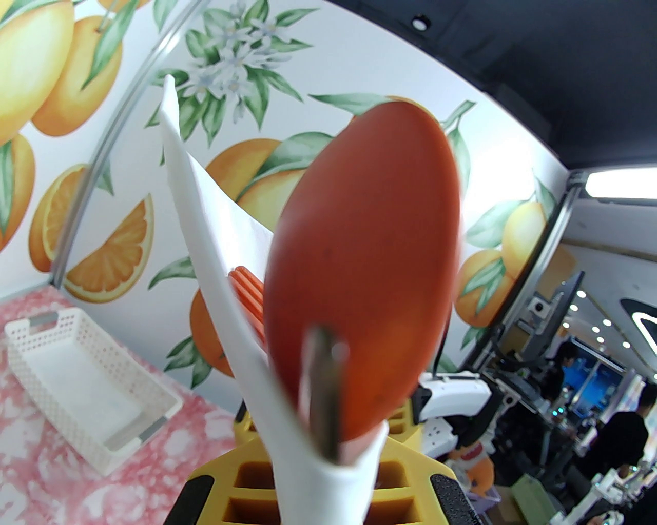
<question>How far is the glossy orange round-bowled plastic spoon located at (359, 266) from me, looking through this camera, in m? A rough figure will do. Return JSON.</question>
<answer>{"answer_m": 0.07}</answer>
